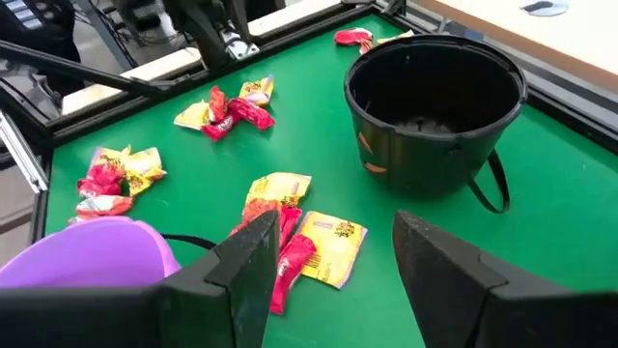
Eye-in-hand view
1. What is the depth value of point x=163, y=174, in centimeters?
roughly 48.0 centimeters
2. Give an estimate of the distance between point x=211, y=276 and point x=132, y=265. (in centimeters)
roughly 31.0 centimeters
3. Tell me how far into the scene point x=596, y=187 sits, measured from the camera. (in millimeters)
roughly 360 millimeters
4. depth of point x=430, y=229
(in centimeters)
roughly 8.7 centimeters
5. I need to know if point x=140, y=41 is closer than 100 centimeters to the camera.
no
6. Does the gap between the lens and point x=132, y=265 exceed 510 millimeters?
no
